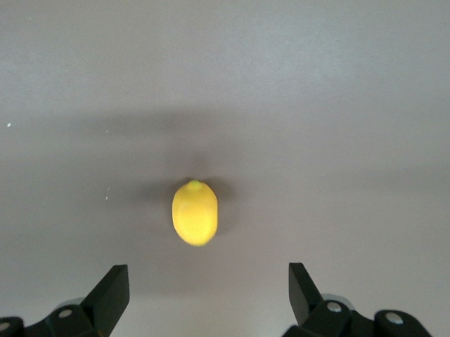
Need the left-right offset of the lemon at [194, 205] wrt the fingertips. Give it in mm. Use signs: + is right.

-28

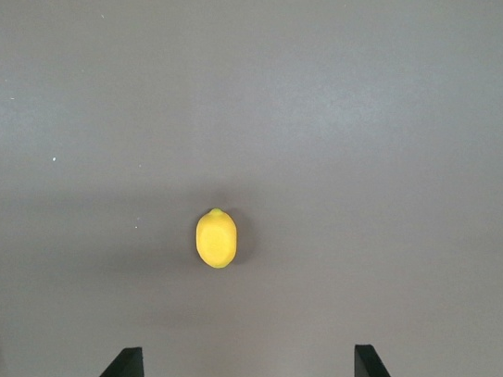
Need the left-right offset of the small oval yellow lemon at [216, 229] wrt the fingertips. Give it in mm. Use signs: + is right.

-67

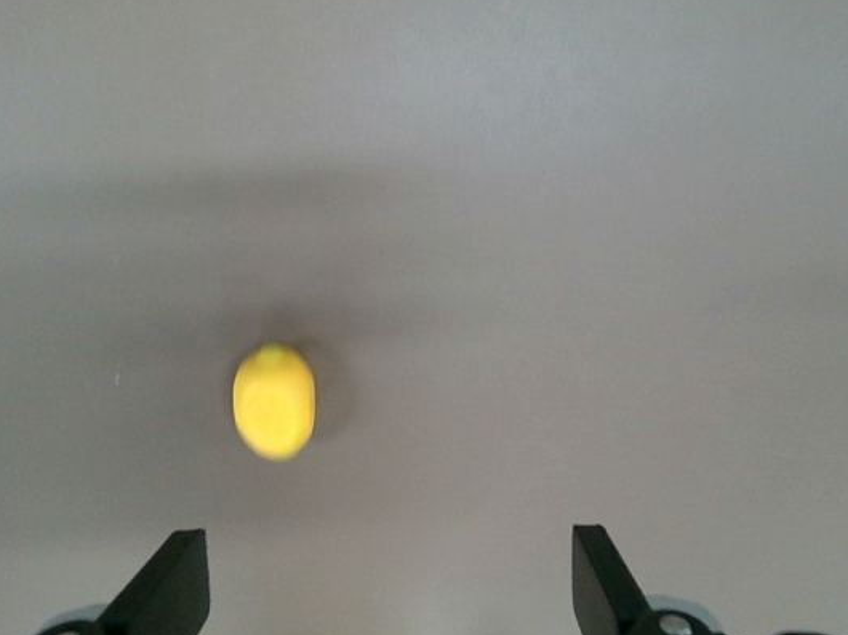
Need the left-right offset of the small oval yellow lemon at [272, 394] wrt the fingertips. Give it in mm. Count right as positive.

-102

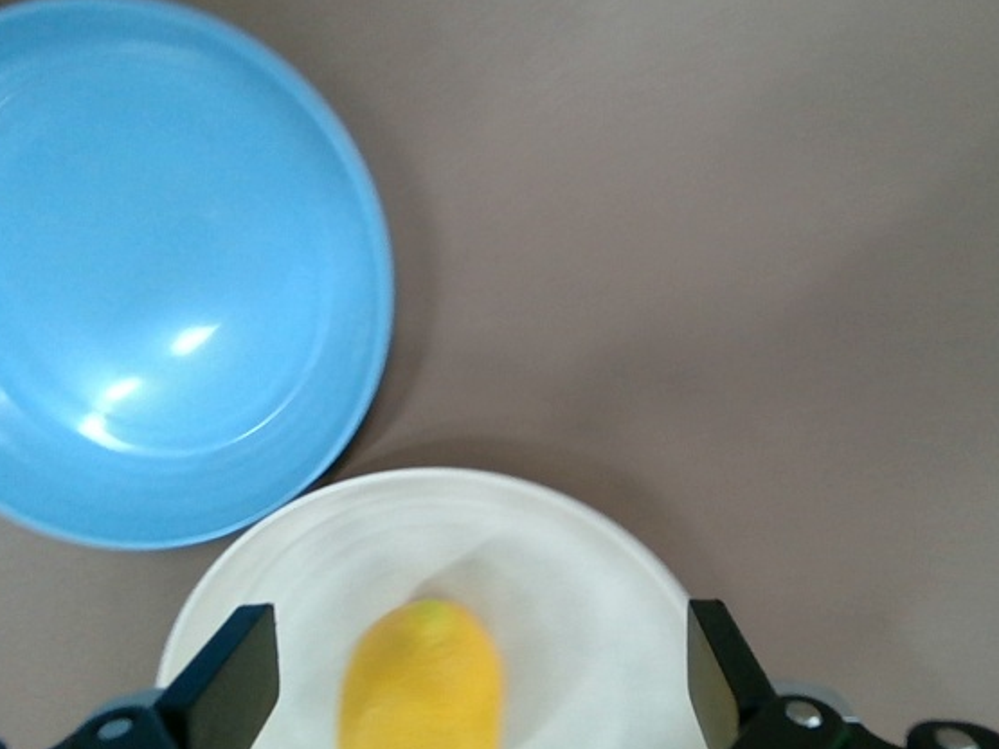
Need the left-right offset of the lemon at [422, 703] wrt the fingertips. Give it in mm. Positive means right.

-25

